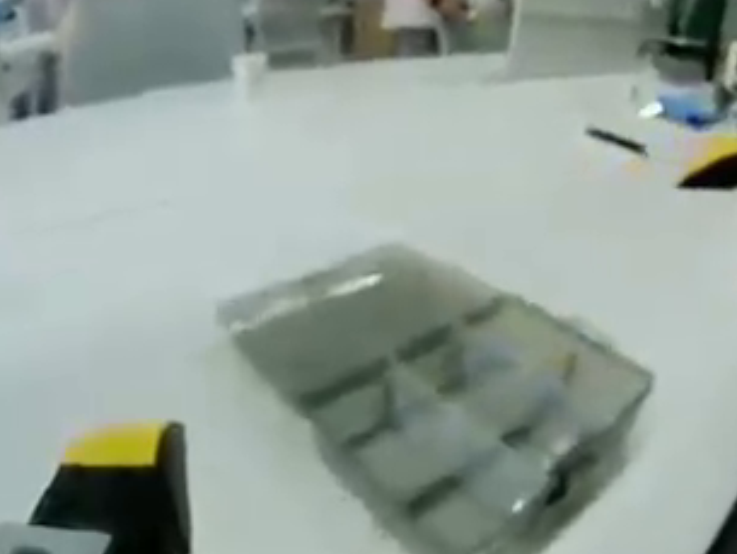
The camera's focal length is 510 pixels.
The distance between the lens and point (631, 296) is 40.2 cm.
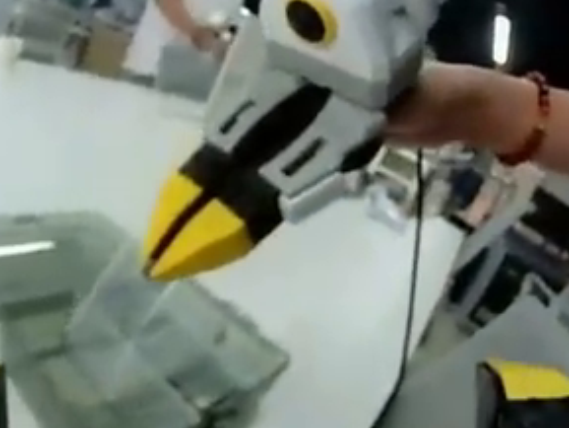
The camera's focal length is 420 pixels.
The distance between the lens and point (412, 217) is 138.8 cm.
